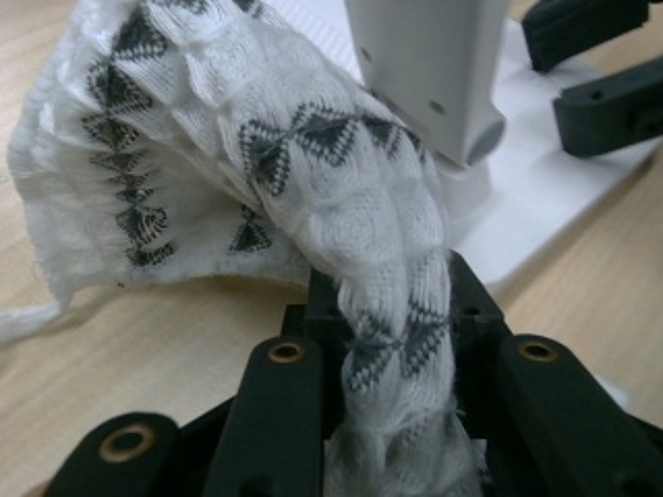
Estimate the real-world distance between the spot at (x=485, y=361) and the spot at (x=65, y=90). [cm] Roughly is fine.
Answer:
about 9 cm
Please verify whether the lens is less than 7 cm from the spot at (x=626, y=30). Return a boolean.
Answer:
false
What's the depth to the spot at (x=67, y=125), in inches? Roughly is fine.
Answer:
about 3 in
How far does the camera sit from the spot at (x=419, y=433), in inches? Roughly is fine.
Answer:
about 3 in
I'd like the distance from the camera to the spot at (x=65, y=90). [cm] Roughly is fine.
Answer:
about 8 cm
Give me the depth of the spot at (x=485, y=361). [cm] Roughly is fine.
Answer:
about 8 cm
